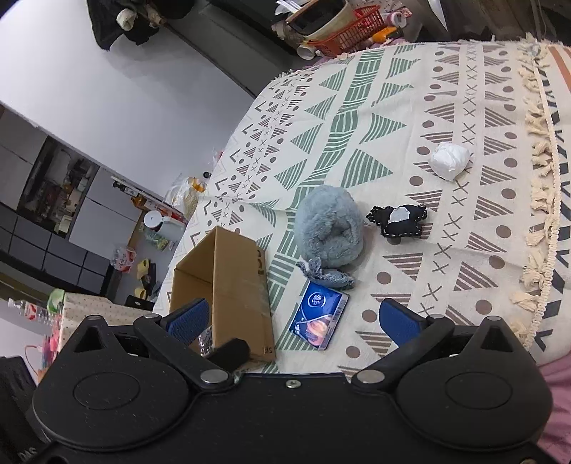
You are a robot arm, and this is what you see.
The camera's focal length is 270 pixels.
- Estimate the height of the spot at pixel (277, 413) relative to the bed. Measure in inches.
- It's 9.0 in up.
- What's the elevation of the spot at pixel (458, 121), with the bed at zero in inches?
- It's 0.0 in up.
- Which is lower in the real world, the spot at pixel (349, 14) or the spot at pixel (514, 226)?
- It's the spot at pixel (514, 226).
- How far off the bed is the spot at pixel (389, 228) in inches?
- Its height is 1.1 in.
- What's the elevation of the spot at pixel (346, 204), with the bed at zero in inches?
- Its height is 2.5 in.
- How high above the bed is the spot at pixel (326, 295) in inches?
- Its height is 0.8 in.
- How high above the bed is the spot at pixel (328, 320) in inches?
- Its height is 0.8 in.
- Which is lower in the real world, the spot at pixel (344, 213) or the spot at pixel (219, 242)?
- It's the spot at pixel (344, 213).
